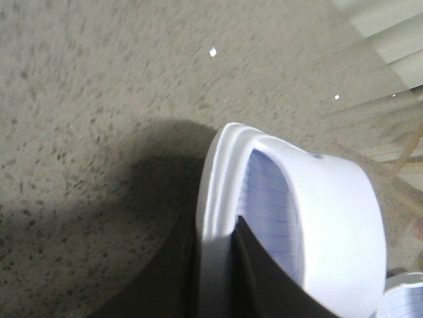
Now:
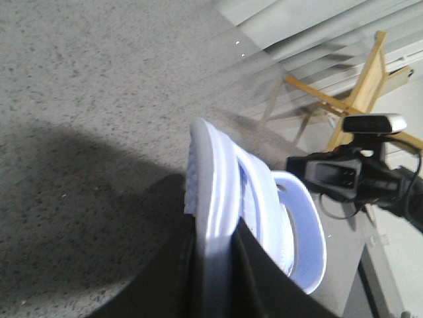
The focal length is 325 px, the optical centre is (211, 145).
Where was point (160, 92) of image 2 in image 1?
[330, 135]
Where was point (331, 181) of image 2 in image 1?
out of view
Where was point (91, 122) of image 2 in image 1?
hidden
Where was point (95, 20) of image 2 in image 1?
[287, 65]
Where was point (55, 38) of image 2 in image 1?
[263, 83]
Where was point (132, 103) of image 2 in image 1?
[310, 145]
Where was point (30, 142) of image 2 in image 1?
hidden
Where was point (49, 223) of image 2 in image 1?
hidden
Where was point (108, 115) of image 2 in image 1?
hidden
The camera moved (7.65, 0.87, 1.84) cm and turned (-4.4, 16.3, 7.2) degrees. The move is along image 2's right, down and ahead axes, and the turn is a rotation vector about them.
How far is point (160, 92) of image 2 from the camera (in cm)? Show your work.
In image 1: (330, 135)
Lens distortion: small
With the camera's turn undone = (330, 135) rotated by (4.4, -16.3, -7.2) degrees = (230, 103)
Shift in x = 230 - 160 = 70 px
Pixels from centre = 230 - 211 = 19 px
Depth = (focal length * move right - pixels from centre * move ahead) / shift = (325 * 7.65 - 19 * 1.84) / 70 = (2486.25 - 34.96) / 70 = 2451.29 / 70 = 35.0 cm
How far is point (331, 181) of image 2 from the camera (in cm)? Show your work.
In image 1: out of view, so can't triangulate
Depth ~ 38.2 cm
